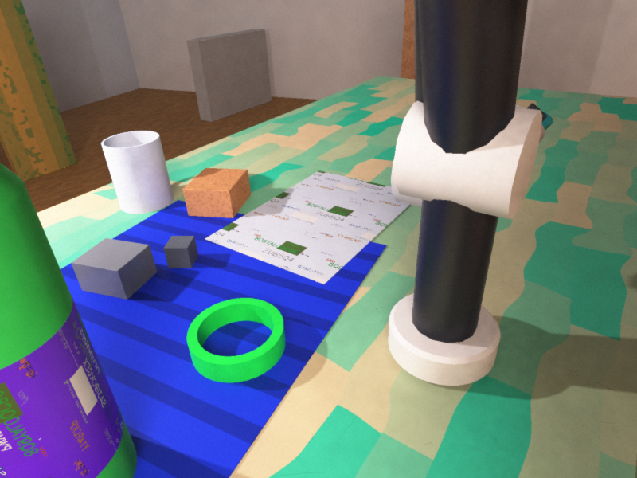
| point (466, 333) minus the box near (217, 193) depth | -0.28m |
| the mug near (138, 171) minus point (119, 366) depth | 0.25m |
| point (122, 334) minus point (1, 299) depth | 0.25m |
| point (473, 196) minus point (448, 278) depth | -0.05m |
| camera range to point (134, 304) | 0.51m |
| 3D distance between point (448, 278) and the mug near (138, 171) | 0.53m |
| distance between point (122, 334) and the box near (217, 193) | 0.27m |
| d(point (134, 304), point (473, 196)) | 0.40m |
